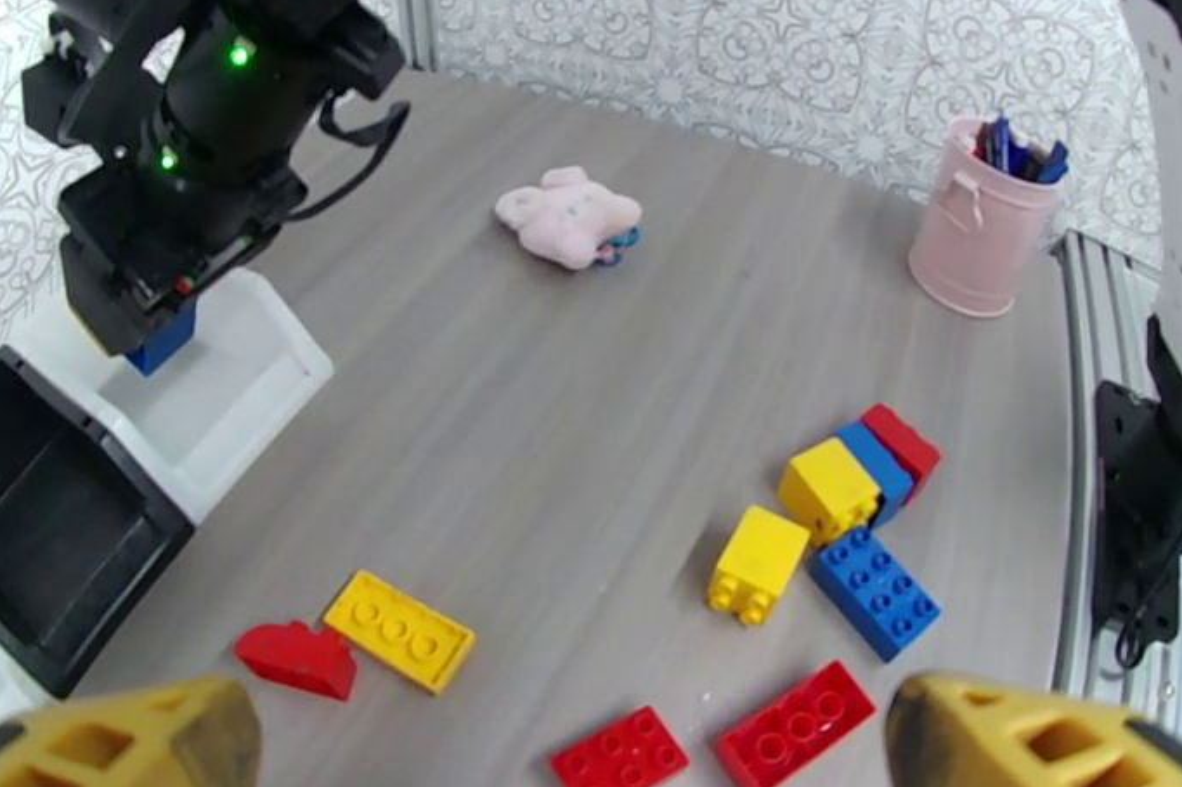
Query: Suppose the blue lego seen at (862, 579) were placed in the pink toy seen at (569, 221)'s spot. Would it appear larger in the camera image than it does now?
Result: no
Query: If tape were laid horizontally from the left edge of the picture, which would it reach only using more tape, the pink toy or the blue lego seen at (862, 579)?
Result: the blue lego
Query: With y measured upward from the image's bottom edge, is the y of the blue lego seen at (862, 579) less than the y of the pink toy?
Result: yes
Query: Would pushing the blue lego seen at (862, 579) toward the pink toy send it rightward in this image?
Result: no
